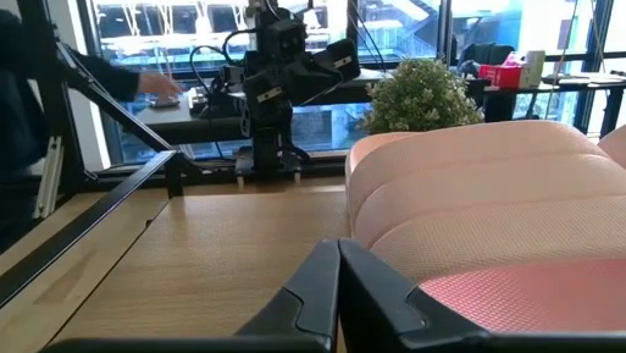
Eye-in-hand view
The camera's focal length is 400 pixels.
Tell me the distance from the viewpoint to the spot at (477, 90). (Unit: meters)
2.60 m.

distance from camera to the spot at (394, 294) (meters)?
0.07 m.

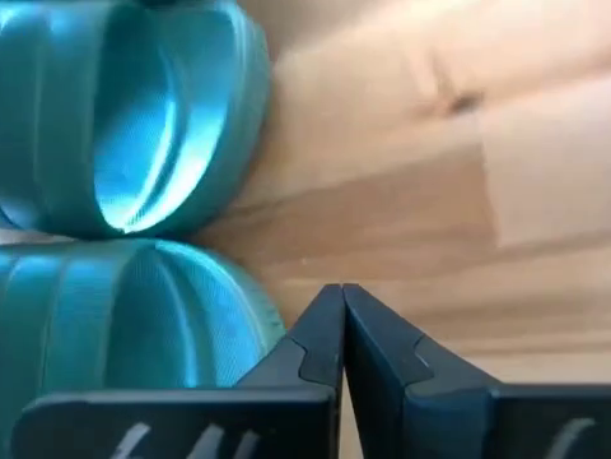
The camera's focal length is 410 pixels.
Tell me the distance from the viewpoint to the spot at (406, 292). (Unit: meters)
0.14 m.

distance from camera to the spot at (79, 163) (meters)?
0.15 m.

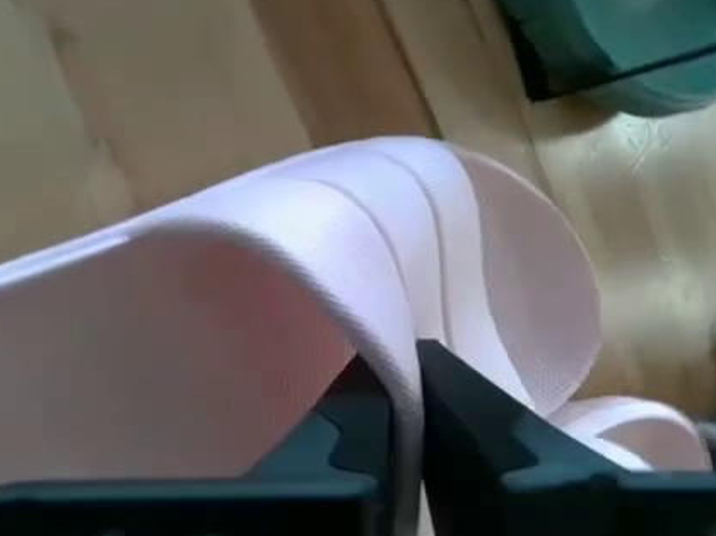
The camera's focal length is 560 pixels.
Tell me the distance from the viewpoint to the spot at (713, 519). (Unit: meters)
0.04 m.

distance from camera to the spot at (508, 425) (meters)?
0.07 m.

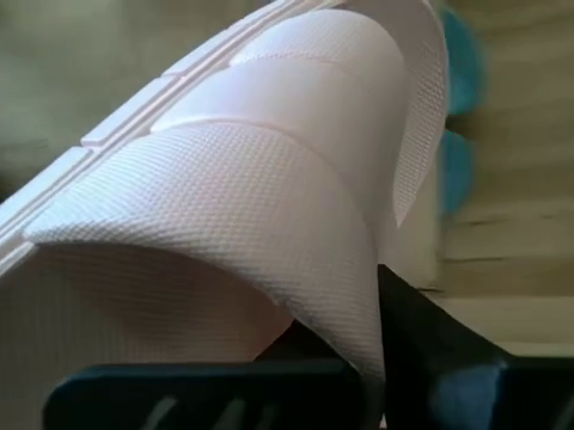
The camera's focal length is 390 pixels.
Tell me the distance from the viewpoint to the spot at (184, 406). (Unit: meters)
0.04 m.

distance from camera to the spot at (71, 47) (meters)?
0.49 m.

